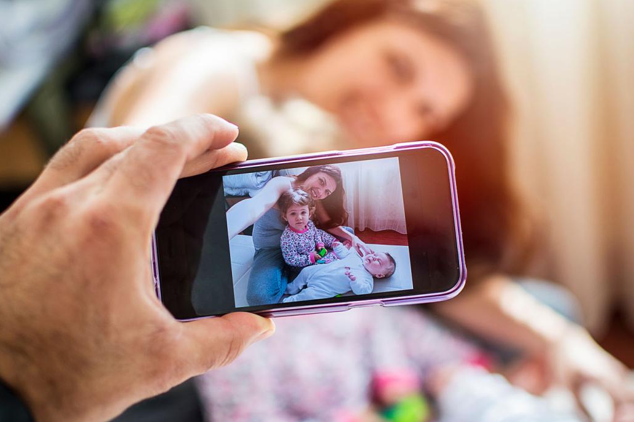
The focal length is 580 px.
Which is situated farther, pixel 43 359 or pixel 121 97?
pixel 121 97

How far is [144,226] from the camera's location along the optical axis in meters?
0.37

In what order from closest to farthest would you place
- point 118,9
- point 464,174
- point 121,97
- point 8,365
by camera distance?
point 8,365 → point 121,97 → point 464,174 → point 118,9

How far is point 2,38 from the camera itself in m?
0.93

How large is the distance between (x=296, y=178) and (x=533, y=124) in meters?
0.95

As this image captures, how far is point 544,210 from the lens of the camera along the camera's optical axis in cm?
127

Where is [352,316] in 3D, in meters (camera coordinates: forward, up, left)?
(0.88, -0.16, -0.05)

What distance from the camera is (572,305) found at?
1064mm

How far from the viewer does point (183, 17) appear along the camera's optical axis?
45.3 inches

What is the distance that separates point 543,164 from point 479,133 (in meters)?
0.41

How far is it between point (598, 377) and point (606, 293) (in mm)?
491

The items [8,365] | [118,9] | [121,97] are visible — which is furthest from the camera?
[118,9]

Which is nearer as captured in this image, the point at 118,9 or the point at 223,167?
the point at 223,167

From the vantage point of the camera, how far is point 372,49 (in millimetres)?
809

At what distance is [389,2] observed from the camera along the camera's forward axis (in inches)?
33.2

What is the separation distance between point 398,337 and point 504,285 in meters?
0.22

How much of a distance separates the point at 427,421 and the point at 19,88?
2.84 ft

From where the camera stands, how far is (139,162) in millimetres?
362

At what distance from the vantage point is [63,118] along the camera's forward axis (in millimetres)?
1054

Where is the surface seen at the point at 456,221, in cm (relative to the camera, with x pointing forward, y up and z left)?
(41, -1, -10)

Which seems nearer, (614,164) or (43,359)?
(43,359)

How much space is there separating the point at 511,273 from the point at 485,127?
0.33m

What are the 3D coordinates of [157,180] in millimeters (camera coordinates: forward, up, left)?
(364, 20, 101)
